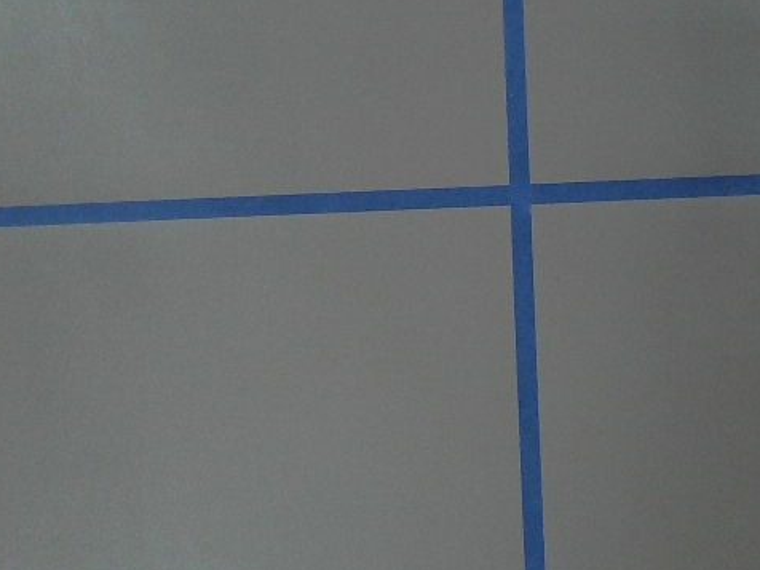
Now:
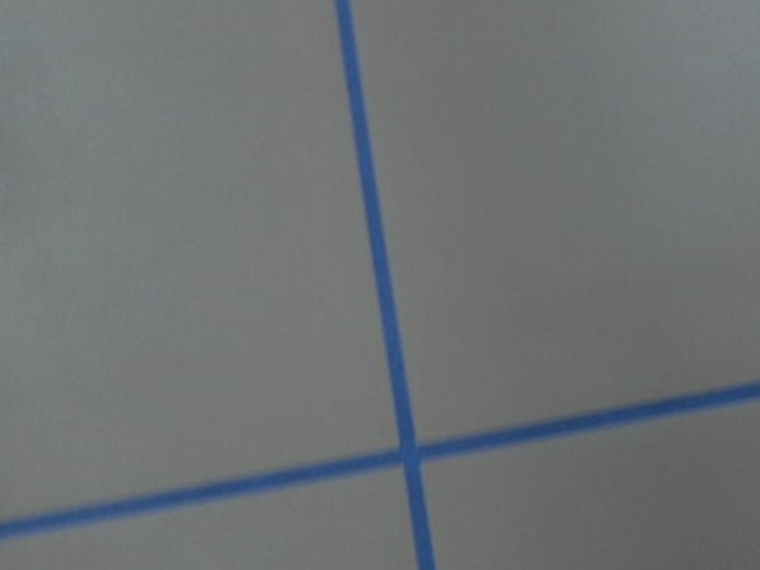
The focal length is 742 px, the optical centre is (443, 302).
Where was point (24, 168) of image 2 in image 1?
out of view
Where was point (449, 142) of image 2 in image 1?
out of view
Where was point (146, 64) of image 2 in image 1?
out of view
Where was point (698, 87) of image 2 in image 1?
out of view
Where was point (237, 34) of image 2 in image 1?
out of view
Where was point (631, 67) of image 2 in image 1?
out of view
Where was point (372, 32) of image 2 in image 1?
out of view
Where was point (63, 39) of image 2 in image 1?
out of view
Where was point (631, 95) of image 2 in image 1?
out of view
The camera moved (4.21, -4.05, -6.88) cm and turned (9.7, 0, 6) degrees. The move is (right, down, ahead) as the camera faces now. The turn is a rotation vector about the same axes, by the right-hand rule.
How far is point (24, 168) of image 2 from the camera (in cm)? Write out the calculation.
In image 1: out of view, so can't triangulate
Depth ≈ 45.9 cm
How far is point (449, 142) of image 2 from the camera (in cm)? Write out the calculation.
In image 1: out of view, so can't triangulate
Depth ≈ 45.4 cm
